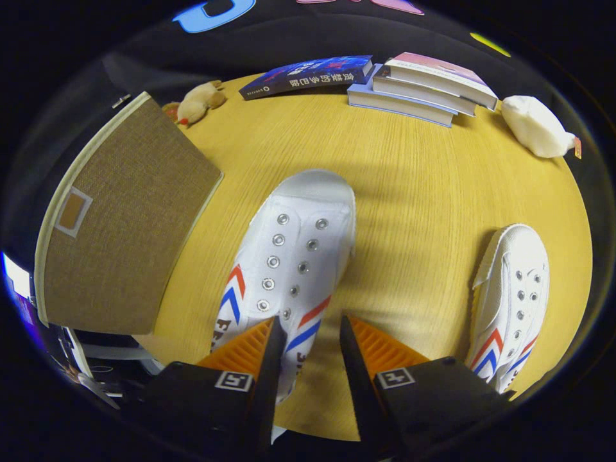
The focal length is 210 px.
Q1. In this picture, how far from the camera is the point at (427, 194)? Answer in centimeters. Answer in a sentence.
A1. In camera coordinates, the point at (427, 194) has a depth of 18.9 cm.

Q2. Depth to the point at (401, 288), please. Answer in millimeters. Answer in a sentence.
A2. From the lens, the point at (401, 288) is about 158 mm away.

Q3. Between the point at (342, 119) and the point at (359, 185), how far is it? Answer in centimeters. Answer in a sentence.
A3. A straight line from the point at (359, 185) to the point at (342, 119) would be 14.7 cm long.

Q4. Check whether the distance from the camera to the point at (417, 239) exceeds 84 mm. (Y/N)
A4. Y

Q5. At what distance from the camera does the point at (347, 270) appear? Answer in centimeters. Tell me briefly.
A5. The point at (347, 270) sits 17.6 cm from the camera.

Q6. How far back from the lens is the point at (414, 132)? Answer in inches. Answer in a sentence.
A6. From the lens, the point at (414, 132) is about 9.1 in away.

